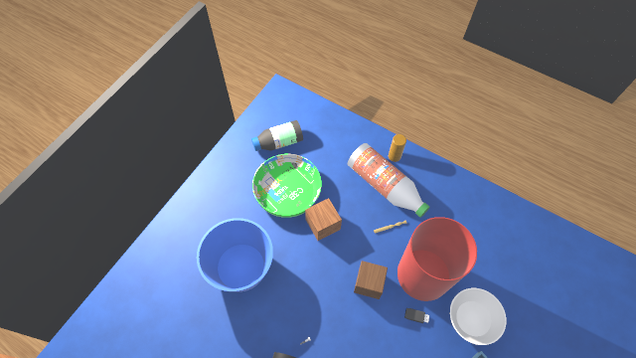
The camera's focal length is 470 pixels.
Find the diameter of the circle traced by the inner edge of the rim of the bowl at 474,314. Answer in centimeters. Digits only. 10
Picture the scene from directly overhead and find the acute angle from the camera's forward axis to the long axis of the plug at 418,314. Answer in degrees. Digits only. 76
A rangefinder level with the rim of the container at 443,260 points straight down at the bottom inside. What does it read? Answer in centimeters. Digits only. 16
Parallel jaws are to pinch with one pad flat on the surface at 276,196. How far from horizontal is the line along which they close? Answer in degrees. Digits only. 90
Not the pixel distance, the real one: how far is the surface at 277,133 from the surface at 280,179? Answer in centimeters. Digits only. 10
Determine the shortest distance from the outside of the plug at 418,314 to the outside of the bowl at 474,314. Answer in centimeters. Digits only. 4
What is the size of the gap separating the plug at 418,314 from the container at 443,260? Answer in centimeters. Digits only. 2
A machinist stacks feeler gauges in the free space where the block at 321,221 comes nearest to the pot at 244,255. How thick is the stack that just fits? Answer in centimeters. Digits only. 9
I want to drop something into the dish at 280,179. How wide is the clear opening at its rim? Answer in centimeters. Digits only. 14
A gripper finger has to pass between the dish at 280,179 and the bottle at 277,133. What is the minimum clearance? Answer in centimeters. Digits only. 3
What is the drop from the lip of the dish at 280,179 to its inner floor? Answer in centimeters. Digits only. 3
